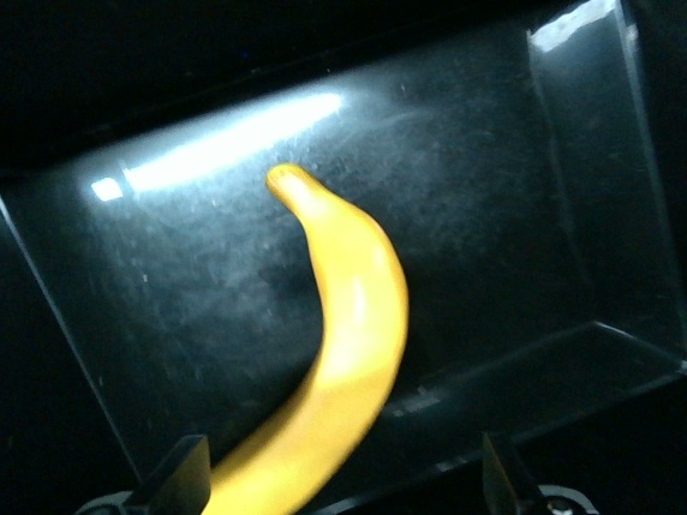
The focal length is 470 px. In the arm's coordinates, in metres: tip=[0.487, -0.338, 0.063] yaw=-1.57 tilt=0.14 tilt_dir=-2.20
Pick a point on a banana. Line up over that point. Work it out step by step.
Banana: at (285, 461)
Spot straight below the gripper: (344, 399)
Gap right in the image ≈ -0.026 m
Gap up in the image ≈ -0.026 m
Image right, in the arm's axes = (cos(yaw), sin(yaw)) = (cos(-1.57), sin(-1.57)) = (0.001, -1.000)
Image up, in the arm's axes = (-sin(yaw), cos(yaw)) = (1.000, 0.001)
Move = gap right · image right + gap up · image up = -0.026 · (0.001, -1.000) + (-0.026) · (1.000, 0.001) = (-0.026, 0.026) m
Target = tip + move = (0.487, -0.338) + (-0.026, 0.026) = (0.461, -0.312) m
Length of the move = √((-0.026)² + 0.026²) = 0.037 m
Lined up already (within 0.02 m)? 0.037 ≥ 0.02, so no
